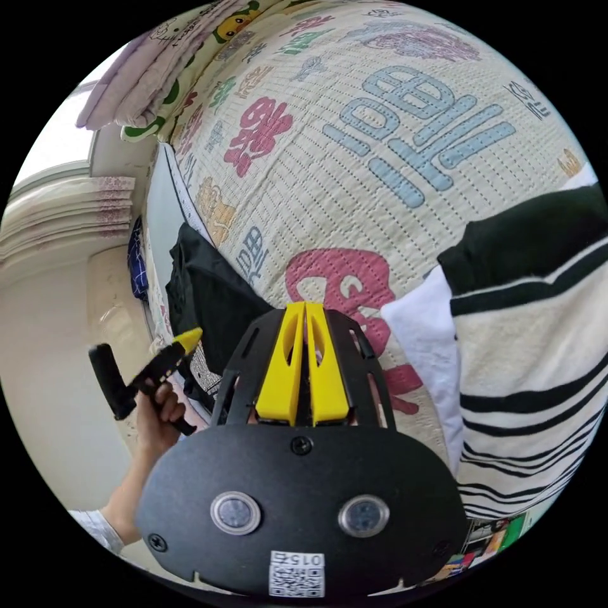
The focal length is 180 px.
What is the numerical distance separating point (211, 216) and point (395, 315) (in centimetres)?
36.6

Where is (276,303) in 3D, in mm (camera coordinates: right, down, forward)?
(-37, -8, 244)

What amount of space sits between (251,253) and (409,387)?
27.2cm

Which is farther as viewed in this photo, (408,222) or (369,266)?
(369,266)

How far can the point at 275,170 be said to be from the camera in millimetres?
196

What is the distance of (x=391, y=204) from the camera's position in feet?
0.43

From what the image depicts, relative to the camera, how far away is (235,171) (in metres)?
0.24

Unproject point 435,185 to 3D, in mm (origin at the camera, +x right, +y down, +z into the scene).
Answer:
(111, -104, 103)

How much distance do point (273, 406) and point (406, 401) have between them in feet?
0.57

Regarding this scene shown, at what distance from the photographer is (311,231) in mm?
186

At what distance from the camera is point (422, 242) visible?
0.12m

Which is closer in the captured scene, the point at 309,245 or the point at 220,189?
the point at 309,245

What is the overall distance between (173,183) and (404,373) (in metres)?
0.76

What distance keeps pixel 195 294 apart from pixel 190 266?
0.215 ft

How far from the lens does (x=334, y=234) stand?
171 millimetres

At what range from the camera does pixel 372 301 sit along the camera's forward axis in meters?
0.17

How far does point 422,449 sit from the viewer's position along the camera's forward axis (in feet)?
0.13

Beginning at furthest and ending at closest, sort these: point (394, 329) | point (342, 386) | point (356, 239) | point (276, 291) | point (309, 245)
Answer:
point (276, 291) > point (309, 245) > point (356, 239) > point (394, 329) > point (342, 386)

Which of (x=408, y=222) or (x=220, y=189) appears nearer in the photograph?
(x=408, y=222)

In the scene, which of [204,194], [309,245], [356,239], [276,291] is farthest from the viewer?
[204,194]

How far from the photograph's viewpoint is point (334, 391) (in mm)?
66

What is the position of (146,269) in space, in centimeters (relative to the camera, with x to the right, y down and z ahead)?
(-119.9, -30.7, 103.8)

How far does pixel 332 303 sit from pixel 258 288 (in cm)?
12.5
